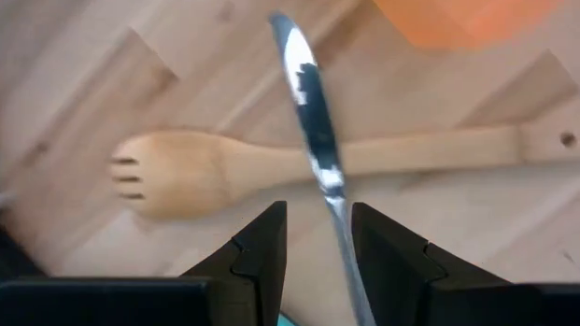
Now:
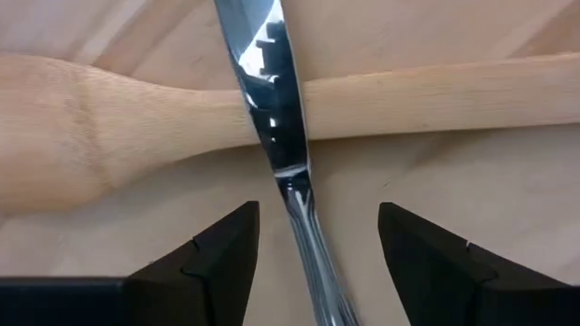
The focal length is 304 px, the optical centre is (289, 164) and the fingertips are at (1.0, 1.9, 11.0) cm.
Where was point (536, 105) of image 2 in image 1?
[468, 158]
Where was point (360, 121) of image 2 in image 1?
[371, 166]
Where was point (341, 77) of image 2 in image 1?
[361, 140]
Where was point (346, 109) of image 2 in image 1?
[363, 160]
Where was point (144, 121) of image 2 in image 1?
[249, 166]
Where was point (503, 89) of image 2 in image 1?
[448, 150]
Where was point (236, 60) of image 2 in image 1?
[303, 134]
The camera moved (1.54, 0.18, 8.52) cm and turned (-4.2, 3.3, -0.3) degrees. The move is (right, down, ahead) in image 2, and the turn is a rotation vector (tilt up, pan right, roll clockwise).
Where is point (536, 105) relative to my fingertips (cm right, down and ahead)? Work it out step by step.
In image 1: (468, 158)
Lens distortion: small
Without the rotation = (468, 158) rotated by (4.2, -3.3, 0.3) degrees = (446, 137)
Parallax in x = 446 - 536 = -90 px
Pixels from centre = 446 - 289 = 157 px
Depth = (focal length * move right - pixels from centre * move ahead) / parallax = (304 * 1.54 - 157 * 8.52) / (-90) = (468.16 - 1337.64) / (-90) = -869.48 / (-90) = 9.7 cm
Right of the camera = (x - centre x) * depth / focal length = (536 - 289) * 9.7 / 304 = 7.9 cm
Down from the camera = (y - centre y) * depth / focal length = (105 - 164) * 9.7 / 304 = -1.9 cm
From the fingertips = (right, down, depth) - fingertips = (7.9, -1.9, 9.7) - (1.0, 1.9, 11.0) = (6.9, -3.8, -1.3) cm
Between the fingers? no
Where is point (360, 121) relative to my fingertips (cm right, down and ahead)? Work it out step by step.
In image 1: (371, 166)
Lens distortion: small
Without the rotation = (371, 166) rotated by (4.2, -3.3, 0.3) degrees = (353, 144)
Parallax in y = 144 - 121 = 23 px
Pixels from centre = 144 - 164 = -20 px
Depth = (focal length * move down - pixels from centre * move ahead) / parallax = (304 * 0.18 - (-20) * 8.52) / 23 = (54.72 - (-170.4)) / 23 = 225.12 / 23 = 9.8 cm
Right of the camera = (x - centre x) * depth / focal length = (360 - 289) * 9.8 / 304 = 2.3 cm
Down from the camera = (y - centre y) * depth / focal length = (121 - 164) * 9.8 / 304 = -1.4 cm
From the fingertips = (right, down, depth) - fingertips = (2.3, -1.4, 9.8) - (1.0, 1.9, 11.0) = (1.3, -3.3, -1.2) cm
Between the fingers? no
